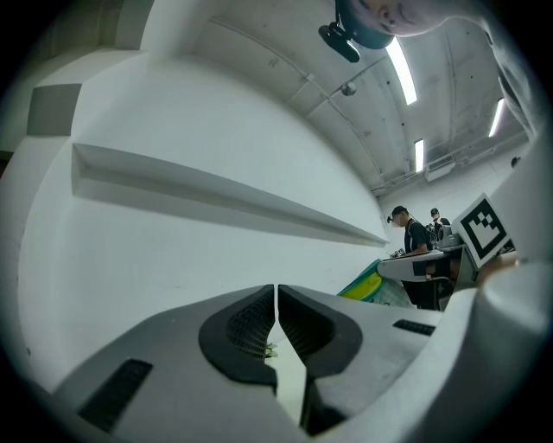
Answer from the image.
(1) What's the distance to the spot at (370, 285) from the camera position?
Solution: 16.6 cm
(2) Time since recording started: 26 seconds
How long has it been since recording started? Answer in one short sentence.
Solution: It has been 26 seconds since recording started.
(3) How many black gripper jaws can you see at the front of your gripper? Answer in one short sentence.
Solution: I can see two black jaws.
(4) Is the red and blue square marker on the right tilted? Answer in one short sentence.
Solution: The square marker on the right is tilted, but it is black and white, not red and blue.
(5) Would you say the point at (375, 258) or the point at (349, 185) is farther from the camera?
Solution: the point at (375, 258)
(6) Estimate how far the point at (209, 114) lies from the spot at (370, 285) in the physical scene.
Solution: 96.4 cm
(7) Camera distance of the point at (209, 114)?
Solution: 56.9 cm
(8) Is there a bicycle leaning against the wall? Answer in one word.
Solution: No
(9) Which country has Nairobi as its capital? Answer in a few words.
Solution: Kenya
